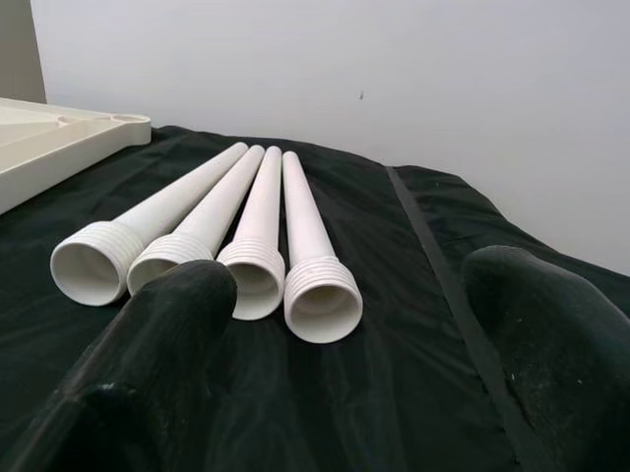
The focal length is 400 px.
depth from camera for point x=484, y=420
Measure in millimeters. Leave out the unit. 198
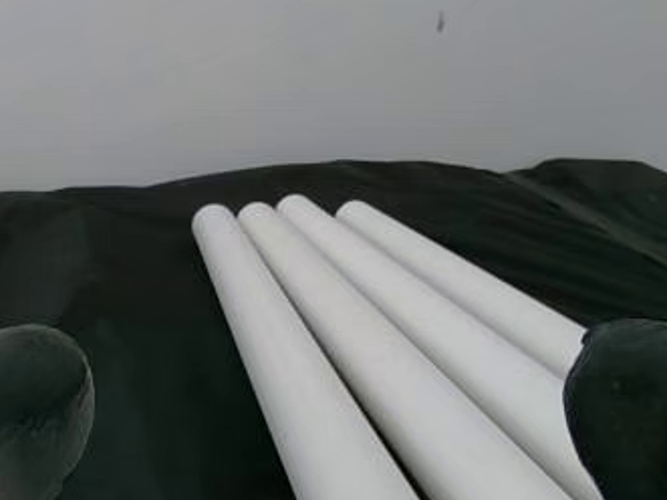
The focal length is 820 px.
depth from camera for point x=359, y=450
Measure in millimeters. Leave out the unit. 255
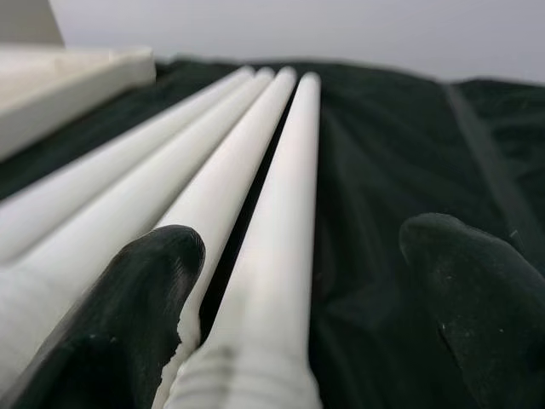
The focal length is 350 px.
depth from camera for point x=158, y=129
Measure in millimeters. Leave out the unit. 232
